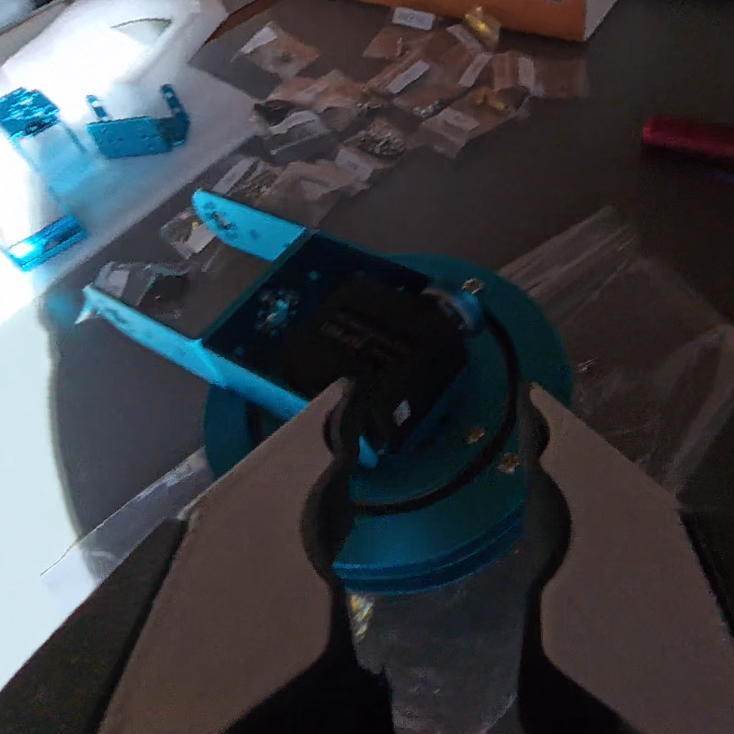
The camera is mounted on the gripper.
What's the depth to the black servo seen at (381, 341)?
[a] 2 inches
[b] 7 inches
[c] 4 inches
[b]
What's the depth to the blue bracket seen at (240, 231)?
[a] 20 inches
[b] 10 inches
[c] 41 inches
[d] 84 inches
[b]
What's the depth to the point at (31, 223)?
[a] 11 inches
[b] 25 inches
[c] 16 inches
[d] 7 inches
[c]
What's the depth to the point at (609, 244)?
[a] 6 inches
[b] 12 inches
[b]
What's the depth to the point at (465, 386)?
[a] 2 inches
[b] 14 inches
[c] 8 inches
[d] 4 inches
[c]
